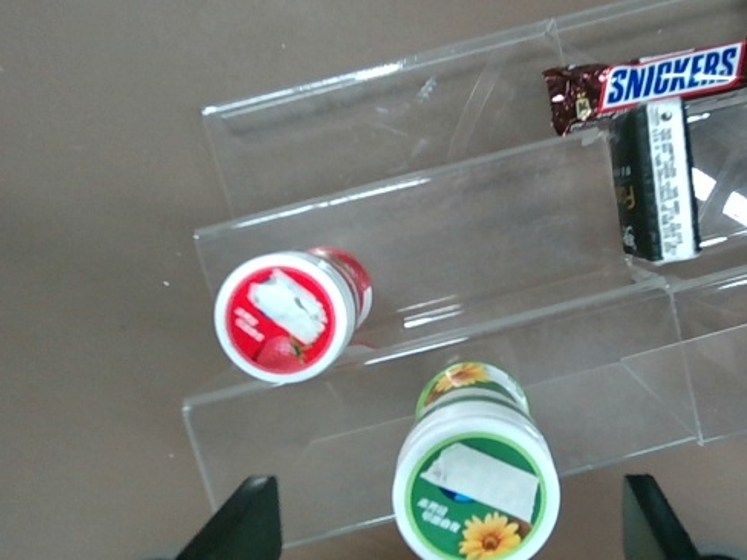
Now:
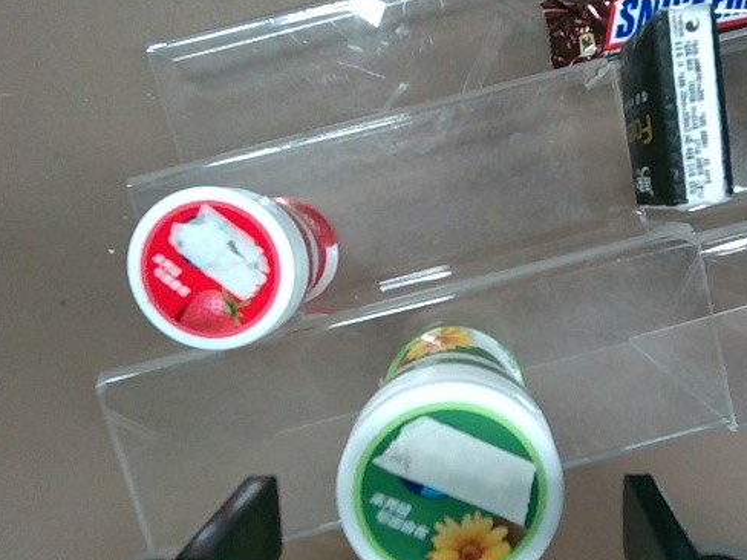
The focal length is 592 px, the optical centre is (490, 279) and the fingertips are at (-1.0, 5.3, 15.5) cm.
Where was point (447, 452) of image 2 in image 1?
[473, 468]
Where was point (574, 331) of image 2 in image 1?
[570, 365]
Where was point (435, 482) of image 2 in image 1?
[465, 491]
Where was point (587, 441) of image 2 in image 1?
[580, 454]
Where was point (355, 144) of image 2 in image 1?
[386, 201]
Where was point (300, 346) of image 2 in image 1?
[346, 377]
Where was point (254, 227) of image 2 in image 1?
[315, 286]
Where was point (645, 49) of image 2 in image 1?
[628, 132]
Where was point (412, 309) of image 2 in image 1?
[438, 347]
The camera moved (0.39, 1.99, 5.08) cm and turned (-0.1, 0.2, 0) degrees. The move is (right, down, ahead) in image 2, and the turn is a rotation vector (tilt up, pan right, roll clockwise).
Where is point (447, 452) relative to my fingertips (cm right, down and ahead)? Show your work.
Same point in image 1: (473, 468)
Lens distortion: small
Corrected for the turn = (473, 468) rotated by (0.1, -0.2, 0) degrees = (471, 467)
Shift in x = 471 − 447 = 24 px
Pixels from centre = 471 − 490 = -19 px
Depth = (focal length × move right − pixels from centre × move ahead) / shift = (592 × 0.39 − (-19) × 5.08) / 24 = (230.88 − (-96.52)) / 24 = 327.4 / 24 = 13.6 cm
Right of the camera = (x − centre x) × depth / focal length = (447 − 490) × 13.6 / 592 = -1.0 cm
Down from the camera = (y − centre y) × depth / focal length = (452 − 279) × 13.6 / 592 = 4.0 cm
From the fingertips = (right, down, depth) − fingertips = (-1.0, 4.0, 13.6) − (-1.0, 5.3, 15.5) = (0.0, -1.3, -1.9) cm
Between the fingers? maybe
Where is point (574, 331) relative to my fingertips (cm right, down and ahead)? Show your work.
Same point in image 1: (570, 365)
Lens distortion: small
Corrected for the turn = (570, 365) rotated by (0.1, -0.2, 0) degrees = (568, 364)
Shift in y = 364 − 331 = 33 px
Pixels from centre = 364 − 279 = 85 px
Depth = (focal length × move down − pixels from centre × move ahead) / shift = (592 × 1.99 − 85 × 5.08) / 33 = (1178.08 − 431.8) / 33 = 746.28 / 33 = 22.6 cm
Right of the camera = (x − centre x) × depth / focal length = (574 − 490) × 22.6 / 592 = 3.2 cm
Down from the camera = (y − centre y) × depth / focal length = (331 − 279) × 22.6 / 592 = 2.0 cm
From the fingertips = (right, down, depth) − fingertips = (3.2, 2.0, 22.6) − (-1.0, 5.3, 15.5) = (4.2, -3.3, 7.1) cm
Between the fingers? no
